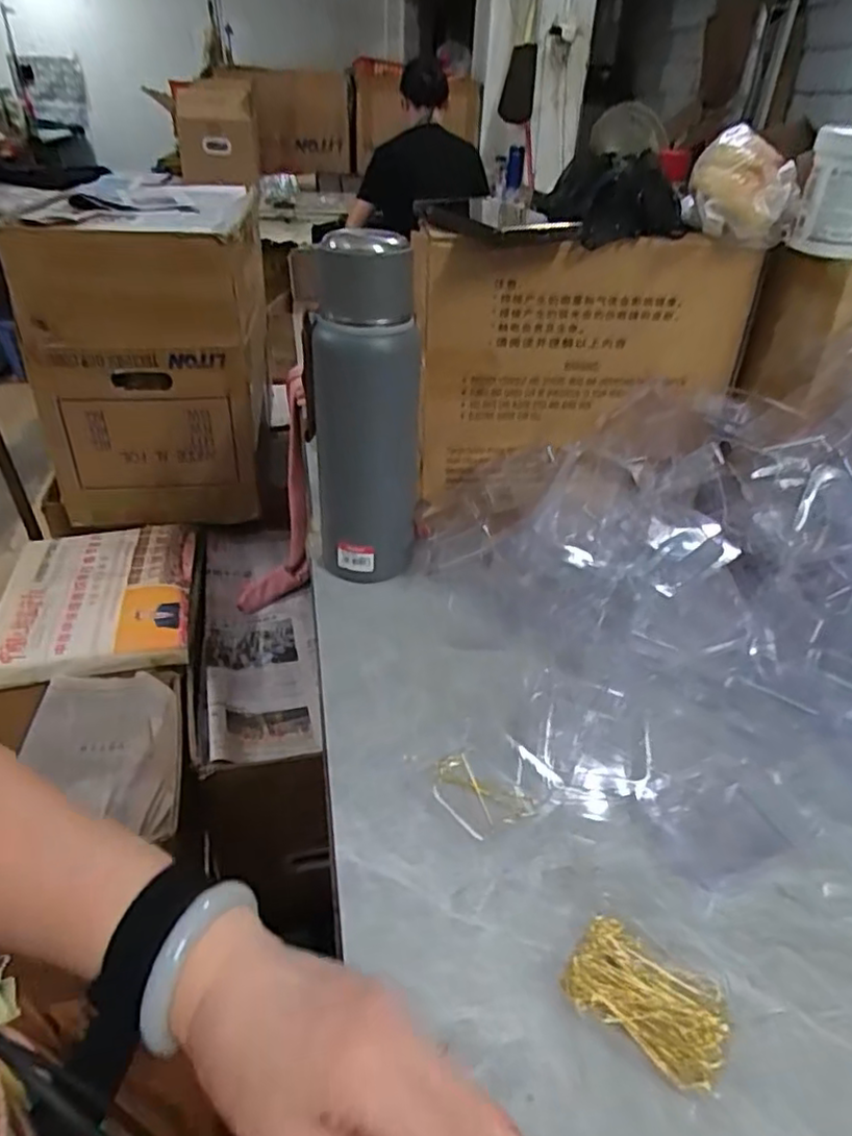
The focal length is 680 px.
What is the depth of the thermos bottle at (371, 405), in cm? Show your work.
Edges: (362, 228), (362, 581)
Actual size ≈ 28.4 cm
Apparent size = 581 − 228 = 353 px
Depth = focal length × actual size ÷ apparent size = 680 × 28.4 ÷ 353 = 54.7 cm
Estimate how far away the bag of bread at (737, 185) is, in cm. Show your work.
Edges: (742, 123), (743, 245)
Actual size ≈ 9.3 cm
Apparent size = √((743 − 742)² + (245 − 123)²) = 122 px
Depth = focal length × actual size ÷ apparent size = 680 × 9.3 ÷ 122 = 51.8 cm
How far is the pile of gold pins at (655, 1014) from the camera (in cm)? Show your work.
Edges: (571, 953), (725, 1057)
Actual size ≈ 8.7 cm
Apparent size = √((725 − 571)² + (1057 − 953)²) = 186 px
Depth = focal length × actual size ÷ apparent size = 680 × 8.7 ÷ 186 = 31.8 cm
